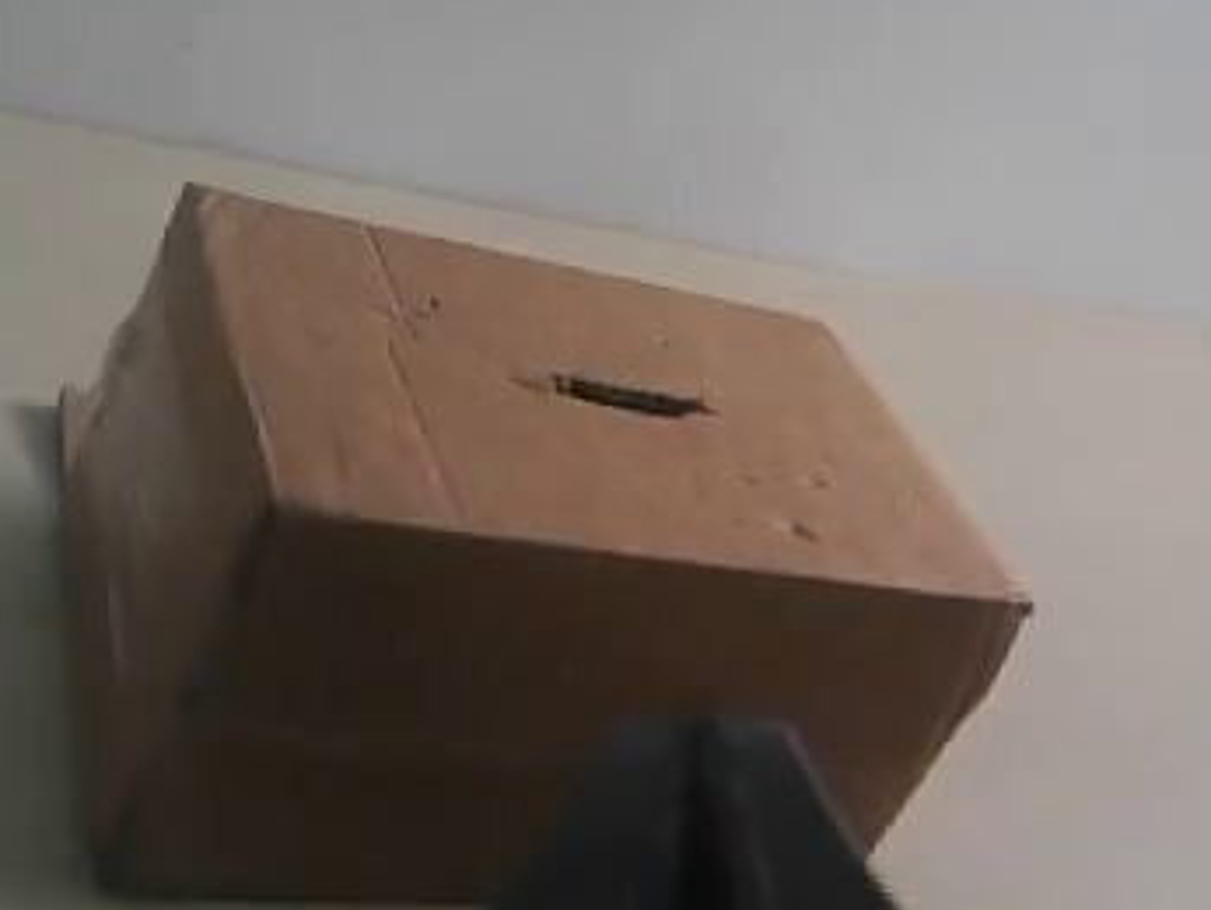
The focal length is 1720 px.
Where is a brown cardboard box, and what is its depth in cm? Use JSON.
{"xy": [428, 512], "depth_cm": 34.1}
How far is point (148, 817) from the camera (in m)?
0.355
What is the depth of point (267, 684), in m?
0.343
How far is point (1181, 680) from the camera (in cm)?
66.1
